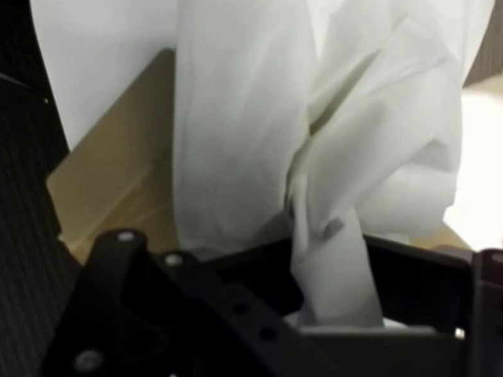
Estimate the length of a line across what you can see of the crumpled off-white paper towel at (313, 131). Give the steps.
True span ≈ 8.2 cm
Endpoints: (173, 128), (461, 136)
Span in the image = √((461 - 173)² + (136 - 128)²) = 288 px
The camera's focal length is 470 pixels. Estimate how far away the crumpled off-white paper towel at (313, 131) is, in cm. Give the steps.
Depth = focal length × true span / span in the image = 470 × 8.2 / 288 = 13.4 cm
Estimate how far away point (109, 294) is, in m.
0.101
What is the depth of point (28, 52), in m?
1.091
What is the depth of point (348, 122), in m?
0.128
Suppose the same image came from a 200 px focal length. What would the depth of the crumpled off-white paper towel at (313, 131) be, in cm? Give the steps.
Depth = focal length × true span / span in the image = 200 × 8.2 / 288 = 5.7 cm
